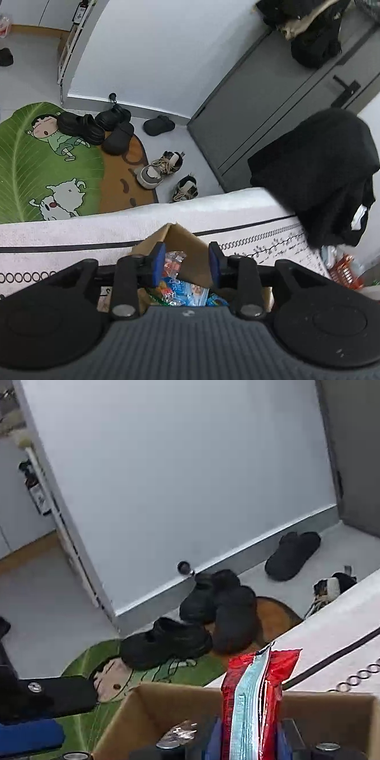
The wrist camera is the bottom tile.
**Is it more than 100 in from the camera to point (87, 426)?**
No

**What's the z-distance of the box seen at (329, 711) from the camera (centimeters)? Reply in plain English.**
The depth of the box seen at (329, 711) is 20.2 cm.

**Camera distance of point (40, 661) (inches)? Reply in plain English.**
Along the camera's viewing axis, point (40, 661) is 53.3 in out.

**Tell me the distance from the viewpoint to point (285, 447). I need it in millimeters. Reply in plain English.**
Measured from the camera, point (285, 447) is 1376 mm away.

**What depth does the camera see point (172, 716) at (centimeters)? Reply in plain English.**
The estimated depth of point (172, 716) from the camera is 25.9 cm.

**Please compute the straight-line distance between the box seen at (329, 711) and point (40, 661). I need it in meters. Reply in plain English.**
A straight line from the box seen at (329, 711) to point (40, 661) would be 1.309 m long.

